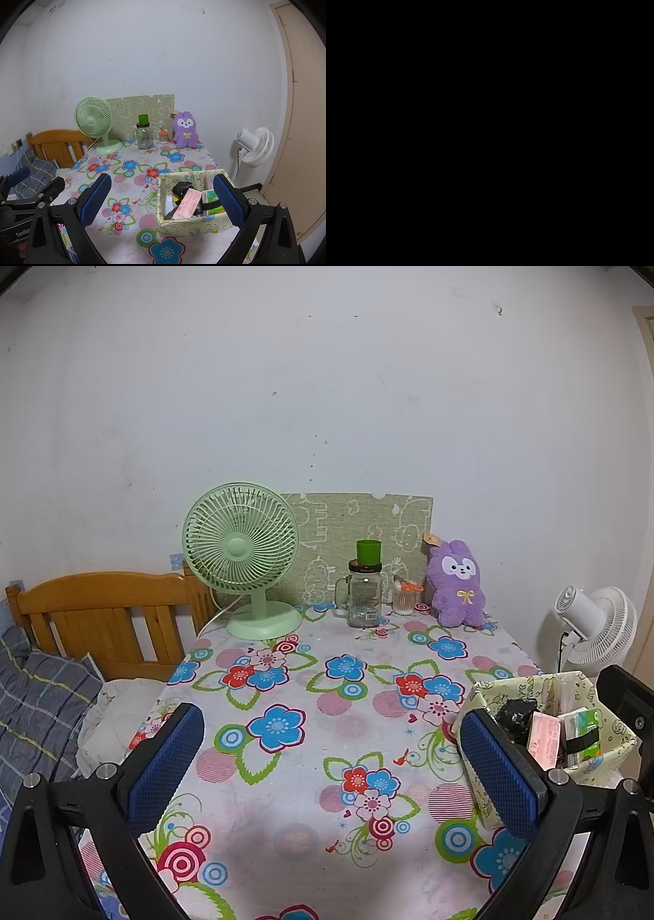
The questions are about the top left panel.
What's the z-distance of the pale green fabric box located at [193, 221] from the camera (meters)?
About 0.200 m.
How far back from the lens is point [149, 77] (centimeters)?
Estimated at 67.1 cm.
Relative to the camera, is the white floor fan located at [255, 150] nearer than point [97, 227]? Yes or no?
No
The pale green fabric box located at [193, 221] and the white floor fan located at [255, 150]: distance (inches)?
My estimate is 26.8 in.
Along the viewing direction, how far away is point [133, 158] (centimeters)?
The camera is 60.3 cm from point [133, 158].
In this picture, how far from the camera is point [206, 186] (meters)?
Approximately 0.319 m.
